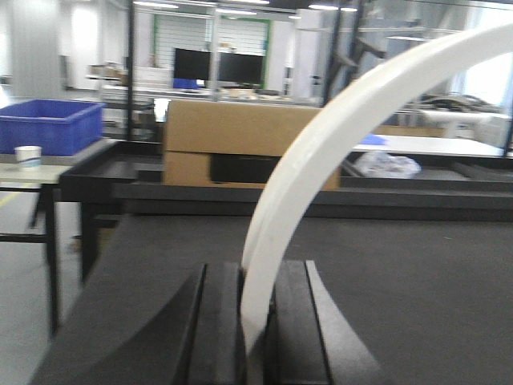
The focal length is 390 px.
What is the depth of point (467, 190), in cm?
133.2
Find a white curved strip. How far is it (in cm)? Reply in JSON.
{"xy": [371, 99], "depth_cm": 8.4}
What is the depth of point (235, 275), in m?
0.094
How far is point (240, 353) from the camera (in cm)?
7.6
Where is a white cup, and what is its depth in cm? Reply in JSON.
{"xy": [27, 154], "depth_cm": 139.6}
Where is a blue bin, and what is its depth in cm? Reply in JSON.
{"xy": [59, 126], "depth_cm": 147.3}
